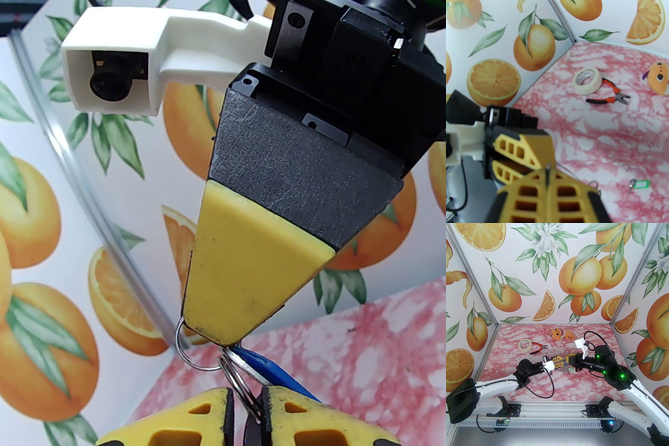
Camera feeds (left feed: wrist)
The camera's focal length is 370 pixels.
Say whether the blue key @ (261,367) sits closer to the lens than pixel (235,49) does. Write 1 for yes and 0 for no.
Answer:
1
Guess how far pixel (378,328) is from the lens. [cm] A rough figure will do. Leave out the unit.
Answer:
54
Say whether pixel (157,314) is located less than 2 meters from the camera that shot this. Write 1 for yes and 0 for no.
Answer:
1
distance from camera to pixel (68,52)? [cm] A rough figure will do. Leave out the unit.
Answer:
12
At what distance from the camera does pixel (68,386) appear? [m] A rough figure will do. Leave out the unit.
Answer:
0.61
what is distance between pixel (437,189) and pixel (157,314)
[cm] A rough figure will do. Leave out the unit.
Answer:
68
